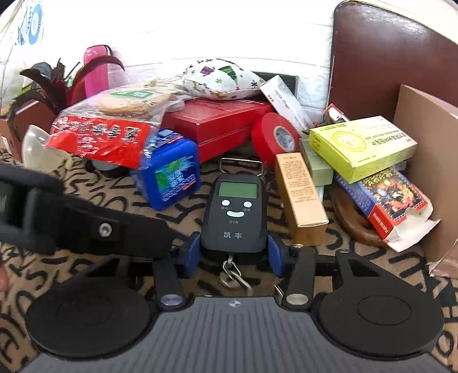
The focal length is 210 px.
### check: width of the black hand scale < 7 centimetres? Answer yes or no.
yes

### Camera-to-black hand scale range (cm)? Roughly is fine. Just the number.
14

